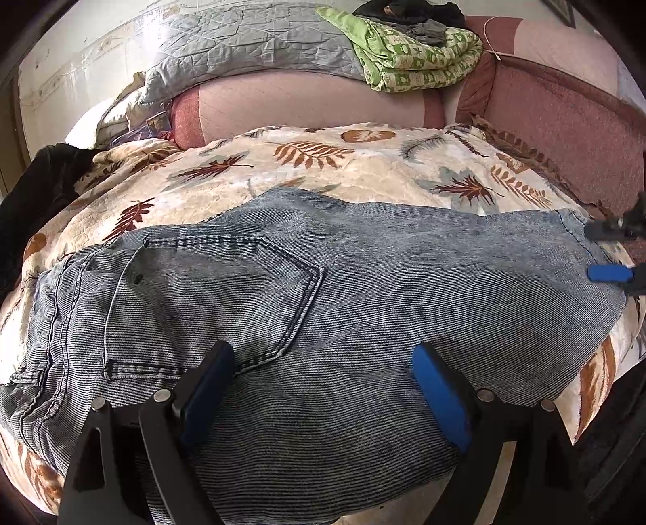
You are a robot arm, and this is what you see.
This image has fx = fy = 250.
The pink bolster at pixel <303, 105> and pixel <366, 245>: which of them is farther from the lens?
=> The pink bolster at pixel <303, 105>.
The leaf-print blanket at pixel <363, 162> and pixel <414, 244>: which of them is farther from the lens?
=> The leaf-print blanket at pixel <363, 162>.
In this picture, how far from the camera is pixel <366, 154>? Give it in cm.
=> 29.4 centimetres, roughly.
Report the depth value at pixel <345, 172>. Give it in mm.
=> Approximately 296 millimetres.
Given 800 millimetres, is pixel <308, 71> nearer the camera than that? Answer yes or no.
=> Yes
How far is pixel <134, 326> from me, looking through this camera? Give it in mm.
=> It's roughly 96 millimetres from the lens.
